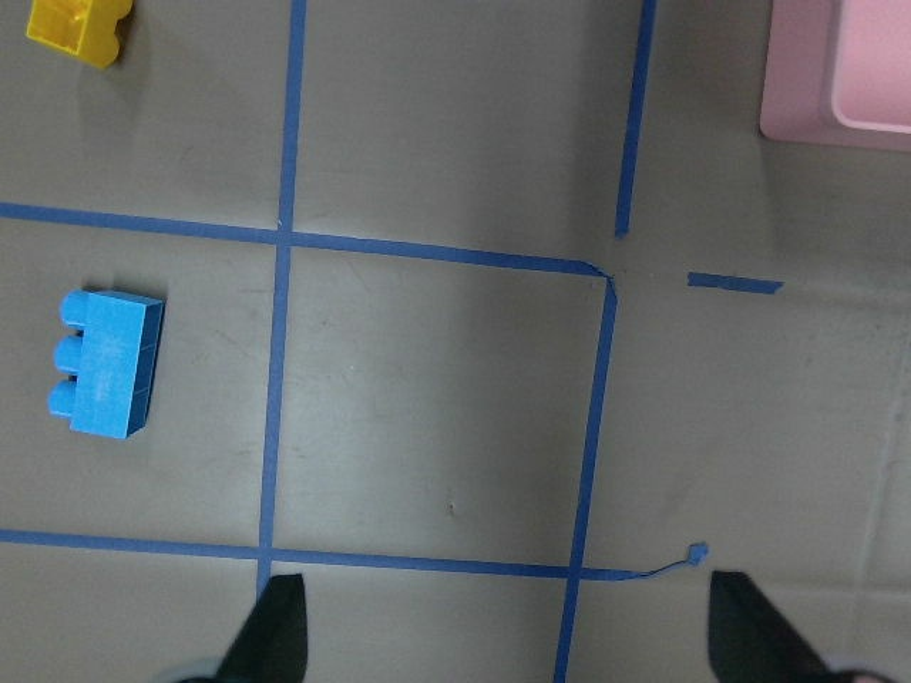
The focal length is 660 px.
The side offset from the fingertips to the blue block located at (108, 359) works out to 0.25 metres to the left.
The approach depth from the fingertips to the blue block located at (108, 359) is about 0.28 metres.
As shown by the wrist cam, the gripper reaches the blue block located at (108, 359) in aim by moving up.
